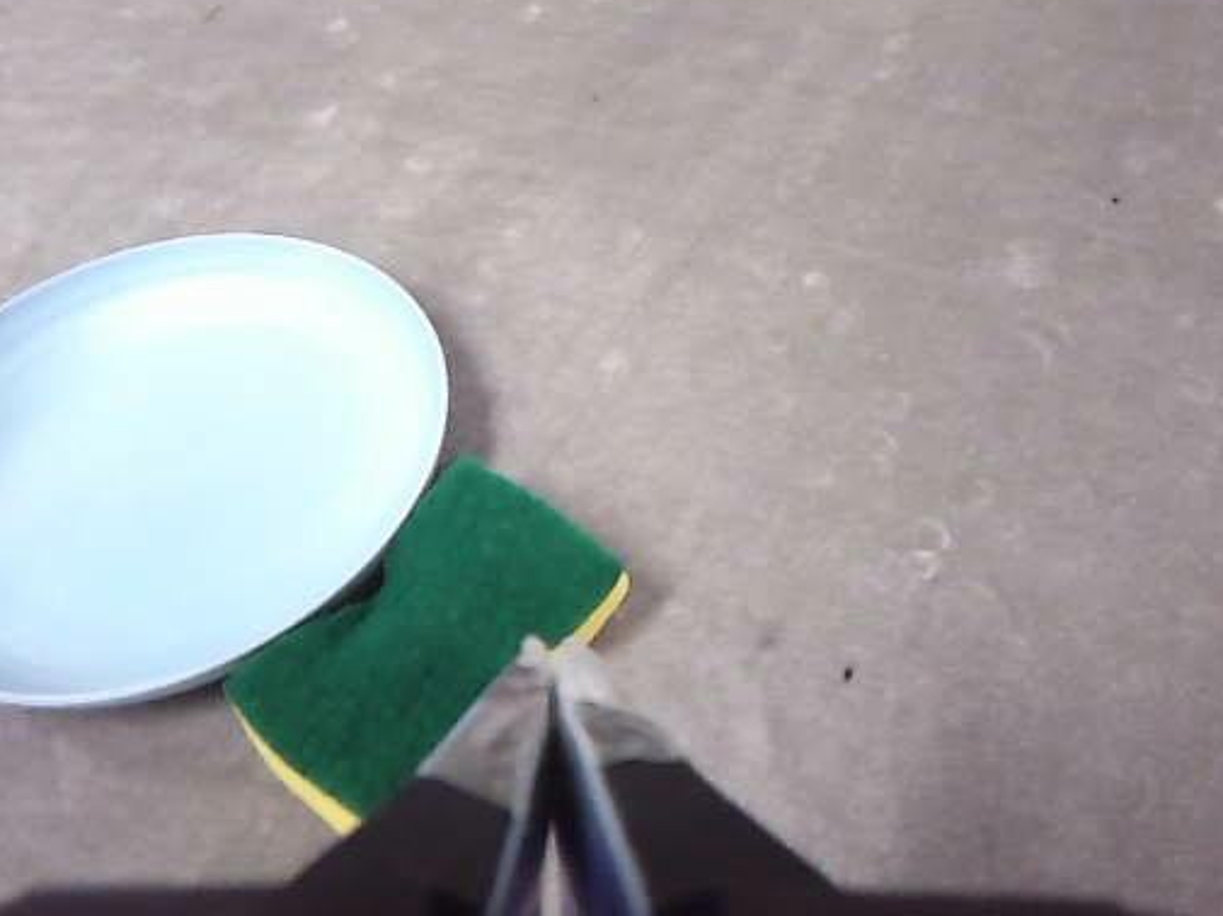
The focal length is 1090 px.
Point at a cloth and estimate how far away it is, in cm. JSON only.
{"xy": [427, 619], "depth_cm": 29.9}
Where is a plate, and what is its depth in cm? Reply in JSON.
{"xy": [151, 459], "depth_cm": 38.3}
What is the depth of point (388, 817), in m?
0.089
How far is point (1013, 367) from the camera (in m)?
0.375
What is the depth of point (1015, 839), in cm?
27.7
